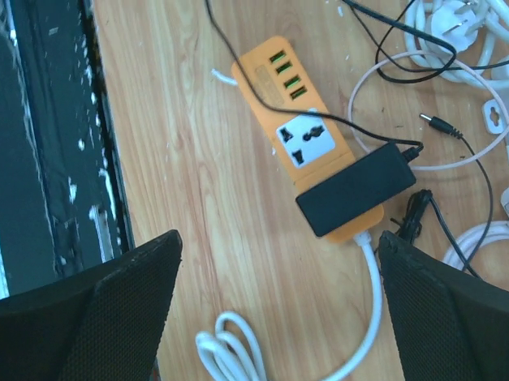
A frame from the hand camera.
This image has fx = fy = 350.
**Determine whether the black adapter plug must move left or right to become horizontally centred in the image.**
Left

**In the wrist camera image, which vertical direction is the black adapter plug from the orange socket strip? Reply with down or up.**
Down

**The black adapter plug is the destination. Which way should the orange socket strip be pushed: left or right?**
Right

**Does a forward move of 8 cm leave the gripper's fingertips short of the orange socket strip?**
Yes

